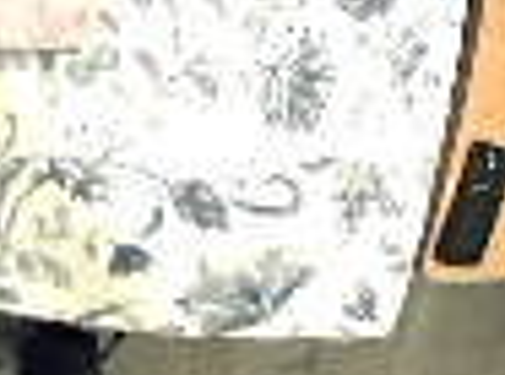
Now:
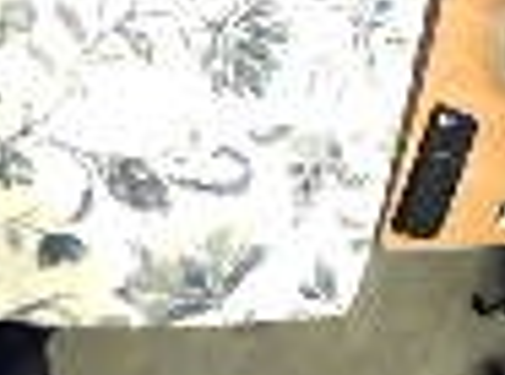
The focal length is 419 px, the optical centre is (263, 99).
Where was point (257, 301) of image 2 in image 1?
[305, 317]
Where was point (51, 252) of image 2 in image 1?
[123, 263]
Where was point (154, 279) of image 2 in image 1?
[211, 292]
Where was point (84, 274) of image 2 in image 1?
[150, 283]
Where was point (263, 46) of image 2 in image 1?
[312, 87]
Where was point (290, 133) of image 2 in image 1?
[335, 163]
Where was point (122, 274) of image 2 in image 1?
[183, 286]
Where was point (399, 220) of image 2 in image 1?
[440, 249]
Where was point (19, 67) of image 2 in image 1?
[103, 103]
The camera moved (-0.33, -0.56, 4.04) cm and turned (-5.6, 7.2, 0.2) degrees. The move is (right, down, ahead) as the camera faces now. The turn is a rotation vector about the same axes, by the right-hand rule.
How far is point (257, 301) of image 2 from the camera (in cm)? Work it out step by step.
Same point in image 1: (305, 317)
Lens distortion: too large to triangulate
Estimated depth ≈ 31.6 cm
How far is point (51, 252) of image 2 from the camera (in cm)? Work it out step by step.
Same point in image 1: (123, 263)
Lens distortion: too large to triangulate
Estimated depth ≈ 24.6 cm
